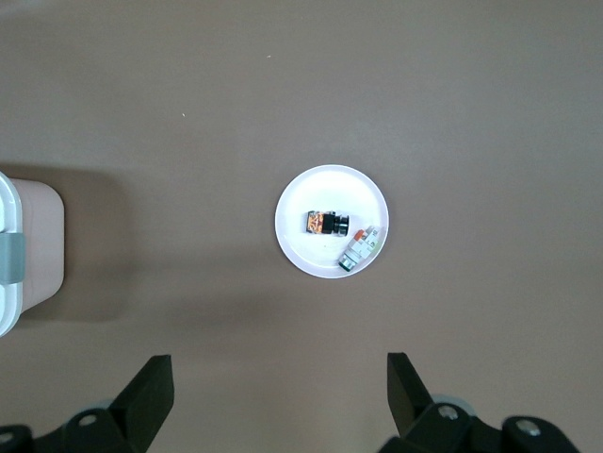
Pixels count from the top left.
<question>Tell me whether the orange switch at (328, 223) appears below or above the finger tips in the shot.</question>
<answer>above</answer>
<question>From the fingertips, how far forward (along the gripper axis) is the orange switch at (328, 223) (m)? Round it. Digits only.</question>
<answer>0.43</answer>
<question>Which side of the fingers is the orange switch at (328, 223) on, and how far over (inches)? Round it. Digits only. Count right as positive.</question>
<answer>+2</answer>
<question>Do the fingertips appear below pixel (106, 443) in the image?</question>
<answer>no</answer>
